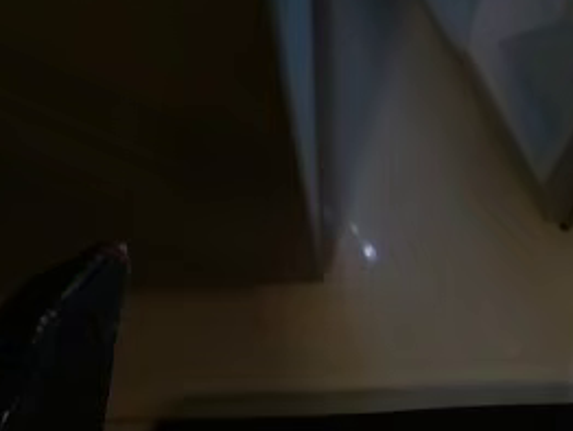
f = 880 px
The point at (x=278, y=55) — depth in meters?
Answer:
0.381
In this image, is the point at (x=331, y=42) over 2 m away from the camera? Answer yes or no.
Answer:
no
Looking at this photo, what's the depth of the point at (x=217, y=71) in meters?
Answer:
0.381
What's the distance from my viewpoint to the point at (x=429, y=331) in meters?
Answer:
0.788
